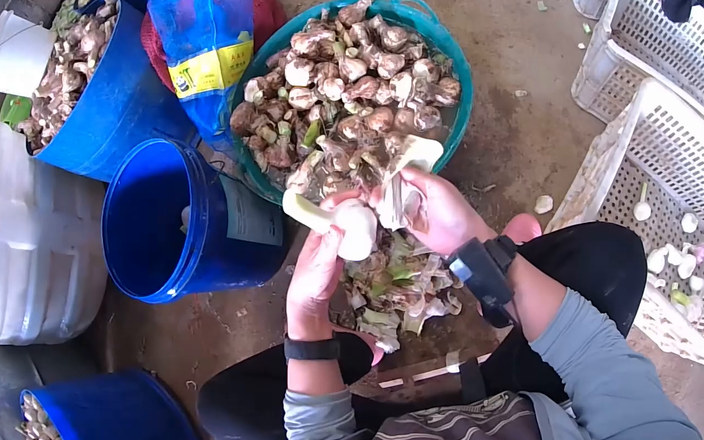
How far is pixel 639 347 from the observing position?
57.0 cm

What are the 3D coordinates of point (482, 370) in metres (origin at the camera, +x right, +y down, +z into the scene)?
(0.186, 0.218, 0.429)

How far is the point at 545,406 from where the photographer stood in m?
0.213

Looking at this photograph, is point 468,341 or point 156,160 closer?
point 156,160

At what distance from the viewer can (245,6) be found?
2.312ft

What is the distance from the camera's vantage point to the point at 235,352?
0.864 m

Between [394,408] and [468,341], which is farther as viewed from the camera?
[468,341]

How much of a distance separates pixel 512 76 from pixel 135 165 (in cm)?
94.2

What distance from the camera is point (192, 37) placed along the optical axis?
0.681m

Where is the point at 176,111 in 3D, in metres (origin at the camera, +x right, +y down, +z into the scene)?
(-0.507, -0.311, 0.852)

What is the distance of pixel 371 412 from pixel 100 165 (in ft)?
3.033

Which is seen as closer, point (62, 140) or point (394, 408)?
point (394, 408)

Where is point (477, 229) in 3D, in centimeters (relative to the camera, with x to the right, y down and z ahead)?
(13.0, 1.0, 33.6)

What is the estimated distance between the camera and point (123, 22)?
0.600 m

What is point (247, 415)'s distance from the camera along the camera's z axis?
0.399 metres

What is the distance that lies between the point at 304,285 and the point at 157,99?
73.3cm

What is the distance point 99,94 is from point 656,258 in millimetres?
1396

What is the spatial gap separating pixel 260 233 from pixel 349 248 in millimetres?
394

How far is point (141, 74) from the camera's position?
68.8 cm

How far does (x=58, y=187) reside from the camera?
764mm

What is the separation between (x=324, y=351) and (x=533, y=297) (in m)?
0.236
